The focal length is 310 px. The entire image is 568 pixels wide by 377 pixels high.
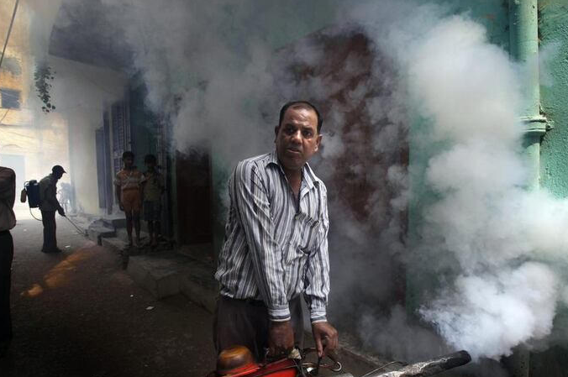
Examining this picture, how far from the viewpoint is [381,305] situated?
3.00 metres

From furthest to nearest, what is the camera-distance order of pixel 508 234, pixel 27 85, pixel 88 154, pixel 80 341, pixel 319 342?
pixel 27 85 → pixel 88 154 → pixel 80 341 → pixel 508 234 → pixel 319 342

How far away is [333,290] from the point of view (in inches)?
139

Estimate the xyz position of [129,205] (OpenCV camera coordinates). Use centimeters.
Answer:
(-349, 38, 694)

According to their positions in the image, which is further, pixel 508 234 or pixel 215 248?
pixel 215 248

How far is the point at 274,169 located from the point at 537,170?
65.0 inches

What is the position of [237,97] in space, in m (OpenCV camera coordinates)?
(-0.70, -1.35, 4.72)

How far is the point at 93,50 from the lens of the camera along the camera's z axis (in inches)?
298

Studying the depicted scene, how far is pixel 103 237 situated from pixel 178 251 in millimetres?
3174

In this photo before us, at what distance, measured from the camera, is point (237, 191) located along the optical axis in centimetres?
163

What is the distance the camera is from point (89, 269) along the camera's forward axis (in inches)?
254

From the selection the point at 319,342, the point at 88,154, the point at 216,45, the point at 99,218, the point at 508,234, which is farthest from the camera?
the point at 88,154

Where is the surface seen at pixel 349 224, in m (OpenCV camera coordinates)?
(0.68, 0.38, 3.30)

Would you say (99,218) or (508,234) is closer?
(508,234)

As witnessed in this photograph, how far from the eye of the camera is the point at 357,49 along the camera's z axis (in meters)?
3.16

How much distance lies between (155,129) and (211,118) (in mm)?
3044

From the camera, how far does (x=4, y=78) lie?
80.9 feet

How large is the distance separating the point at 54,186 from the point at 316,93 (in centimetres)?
772

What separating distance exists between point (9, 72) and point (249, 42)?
1187 inches

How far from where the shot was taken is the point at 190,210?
6996 mm

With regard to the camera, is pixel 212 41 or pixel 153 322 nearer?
pixel 153 322

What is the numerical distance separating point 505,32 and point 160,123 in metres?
6.76

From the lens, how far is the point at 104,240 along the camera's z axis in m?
8.28
